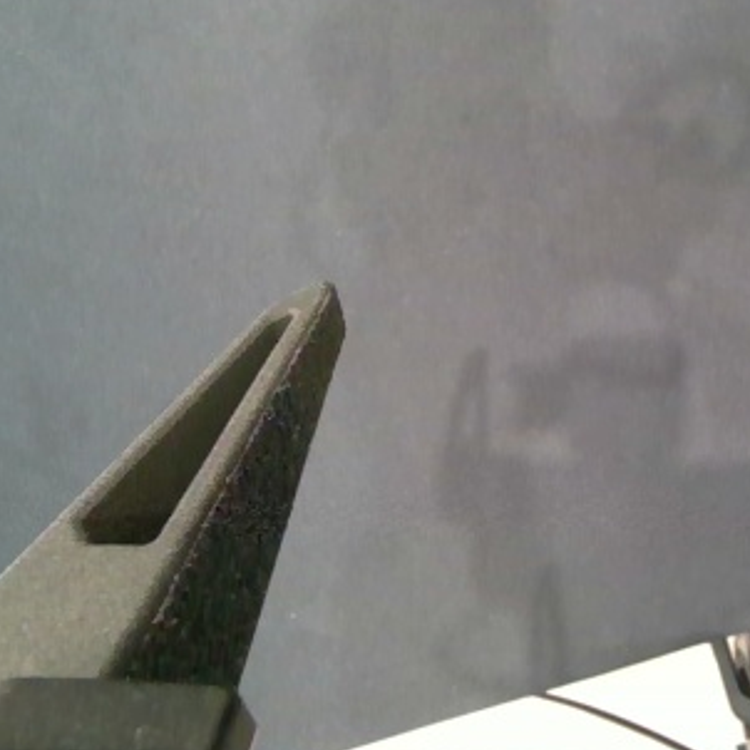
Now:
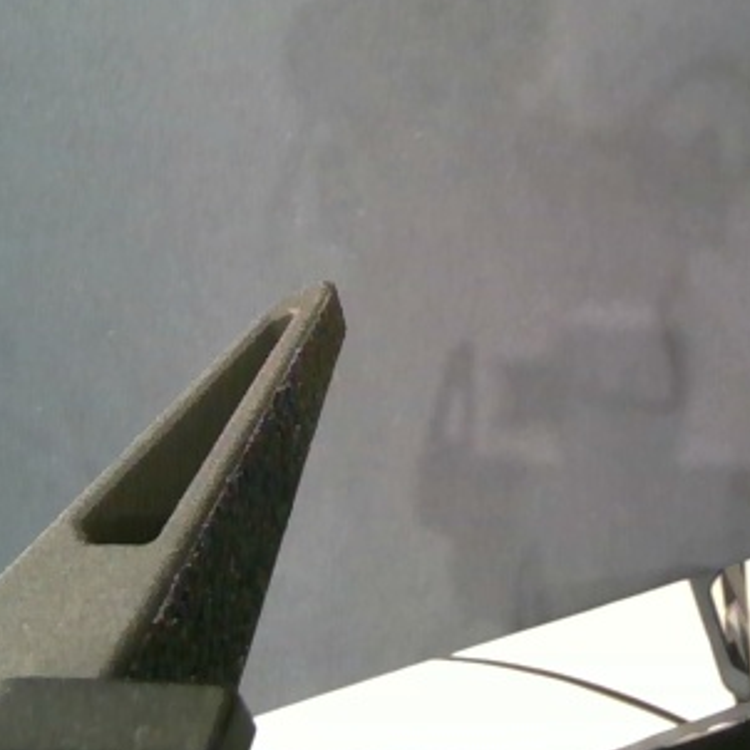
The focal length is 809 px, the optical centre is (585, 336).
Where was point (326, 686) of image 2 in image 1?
[369, 739]
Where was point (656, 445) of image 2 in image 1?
[677, 521]
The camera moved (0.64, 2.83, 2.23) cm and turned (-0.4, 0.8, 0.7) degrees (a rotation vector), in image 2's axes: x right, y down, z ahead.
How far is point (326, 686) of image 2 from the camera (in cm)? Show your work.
In image 1: (369, 739)
Lens distortion: small
Corrected for the turn = (369, 739) rotated by (0.4, -0.8, -0.7) degrees = (363, 736)
Shift in y = 736 - 686 = 50 px
Pixels from centre = 736 - 336 = 400 px
Depth = (focal length * move down - pixels from centre * move ahead) / shift = (809 * 2.83 - 400 * 2.23) / 50 = (2289.47 - 892) / 50 = 1397.47 / 50 = 27.9 cm
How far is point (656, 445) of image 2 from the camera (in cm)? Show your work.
In image 1: (677, 521)
Lens distortion: small
Corrected for the turn = (677, 521) rotated by (0.4, -0.8, -0.7) degrees = (668, 514)
Shift in y = 514 - 445 = 69 px
Pixels from centre = 514 - 336 = 178 px
Depth = (focal length * move down - pixels from centre * move ahead) / shift = (809 * 2.83 - 178 * 2.23) / 69 = (2289.47 - 396.94) / 69 = 1892.53 / 69 = 27.4 cm
